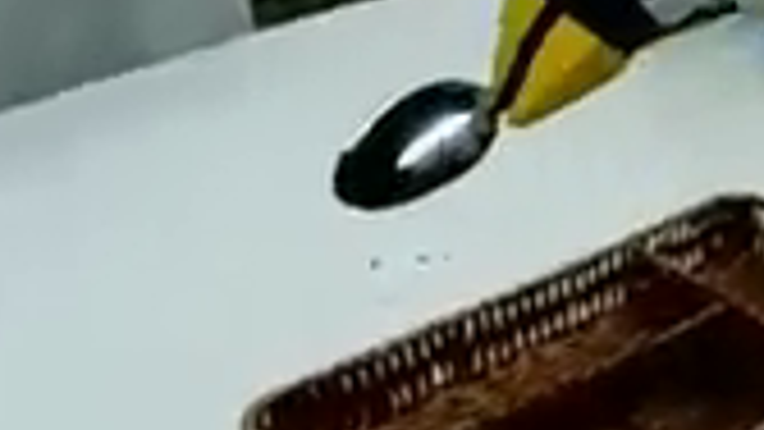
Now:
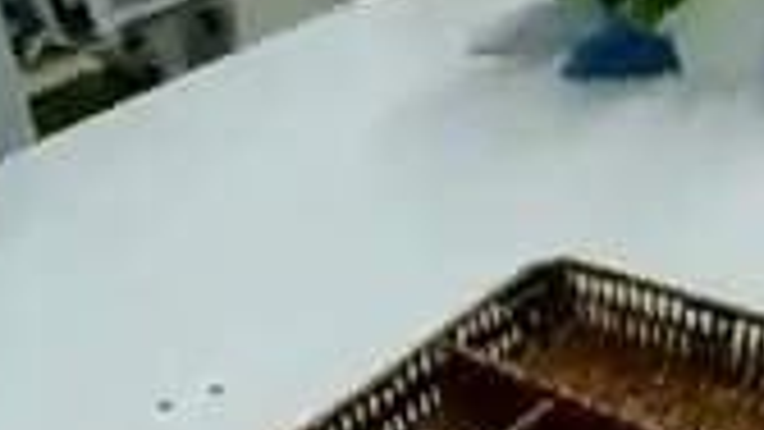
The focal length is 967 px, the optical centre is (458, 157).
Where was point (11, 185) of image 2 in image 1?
[231, 64]
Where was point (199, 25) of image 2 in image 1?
out of view
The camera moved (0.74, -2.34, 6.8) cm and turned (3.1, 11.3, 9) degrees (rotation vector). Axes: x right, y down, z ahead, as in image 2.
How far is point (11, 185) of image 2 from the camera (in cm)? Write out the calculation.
In image 1: (231, 64)
Lens distortion: too large to triangulate
Depth ≈ 94.5 cm
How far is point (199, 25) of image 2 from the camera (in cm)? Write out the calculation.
In image 1: out of view, so can't triangulate
Depth ≈ 300.0 cm
